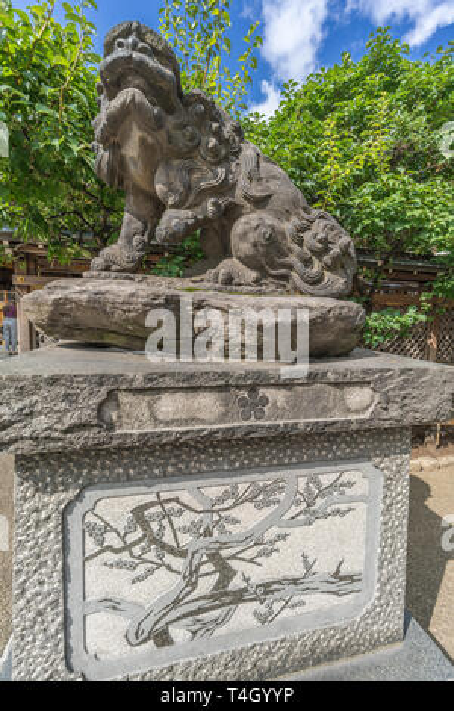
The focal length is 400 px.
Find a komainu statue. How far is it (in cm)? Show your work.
Pixel: (205, 180)
Edges: (102, 80), (341, 295)
Apparent size = √((341 - 102)² + (295 - 80)²) = 321 px
True size ≈ 113.9 cm
Depth = focal length × true size / apparent size = 400 × 113.9 / 321 = 141.9 cm
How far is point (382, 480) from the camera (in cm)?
125.6
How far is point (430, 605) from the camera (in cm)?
161.9
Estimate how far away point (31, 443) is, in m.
0.925
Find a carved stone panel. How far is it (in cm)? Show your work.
Pixel: (215, 561)
Edges: (67, 601), (379, 522)
Apparent size = √((379 - 67)² + (601 - 522)²) = 322 px
True size ≈ 90.3 cm
Depth = focal length × true size / apparent size = 400 × 90.3 / 322 = 112.2 cm
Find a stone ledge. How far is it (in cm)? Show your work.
Pixel: (152, 294)
Edges: (21, 303), (363, 321)
Apparent size = √((363 - 21)² + (321 - 303)²) = 342 px
True size ≈ 98.0 cm
Depth = focal length × true size / apparent size = 400 × 98.0 / 342 = 114.6 cm
